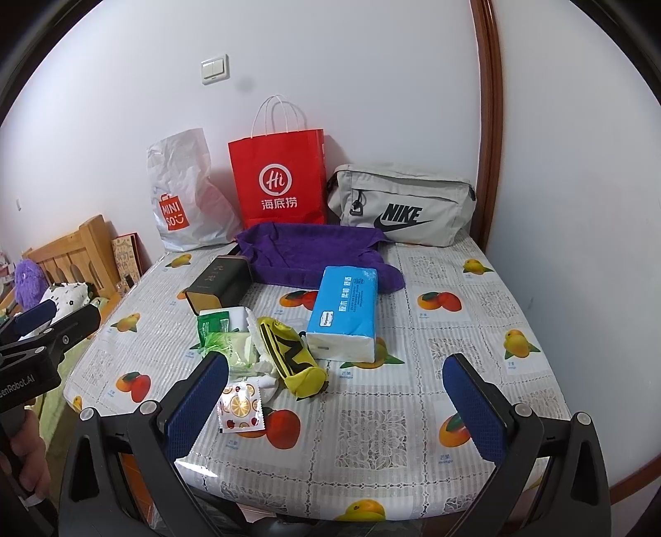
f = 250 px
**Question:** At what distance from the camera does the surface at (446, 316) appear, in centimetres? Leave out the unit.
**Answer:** 40

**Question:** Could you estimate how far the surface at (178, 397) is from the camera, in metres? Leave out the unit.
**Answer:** 0.07

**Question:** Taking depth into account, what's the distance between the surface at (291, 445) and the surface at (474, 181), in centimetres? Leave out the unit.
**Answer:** 84

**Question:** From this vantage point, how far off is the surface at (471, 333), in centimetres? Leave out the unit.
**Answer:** 37

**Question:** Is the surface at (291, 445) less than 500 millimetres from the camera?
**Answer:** Yes.

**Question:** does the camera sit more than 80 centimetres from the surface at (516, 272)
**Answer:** No.

